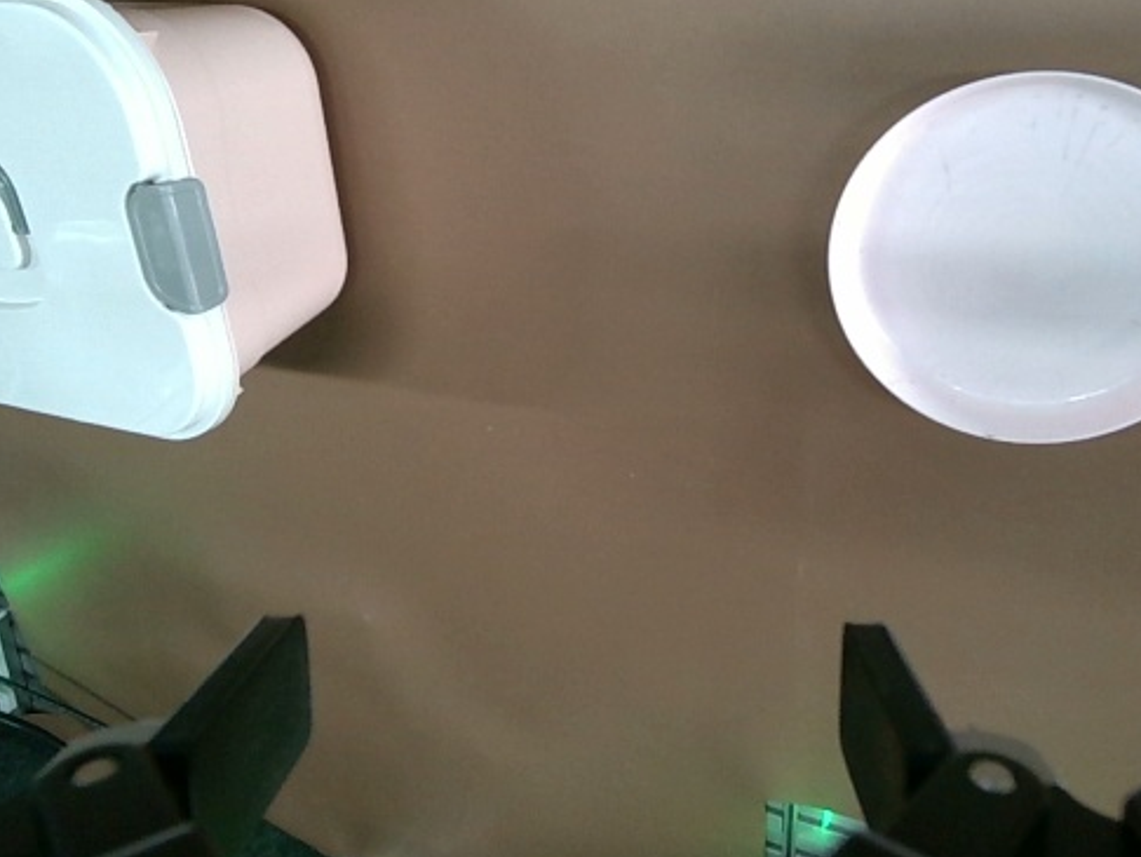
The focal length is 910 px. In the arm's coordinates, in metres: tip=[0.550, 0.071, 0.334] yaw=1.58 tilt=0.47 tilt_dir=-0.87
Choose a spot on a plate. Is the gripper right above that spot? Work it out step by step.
Plate: pixel (1043, 252)
Going straight down, the gripper lands at: (859, 185)
Gap right in the picture: about 0.088 m
Gap up in the picture: about -0.028 m
Picture right, in the arm's axes = (cos(yaw), sin(yaw)) = (cos(1.58), sin(1.58)) = (-0.009, 1.000)
Picture up, in the arm's axes = (-sin(yaw), cos(yaw)) = (-1.000, -0.009)
Move = gap right * picture right + gap up * picture up = 0.088 * (-0.009, 1.000) + (-0.028) * (-1.000, -0.009) = (0.027, 0.088) m
Target = tip + move = (0.550, 0.071) + (0.027, 0.088) = (0.577, 0.159) m
Length of the move = sqrt(0.027^2 + 0.088^2) = 0.092 m
Lined up (within 0.02 m)? 0.092 >= 0.02, so no
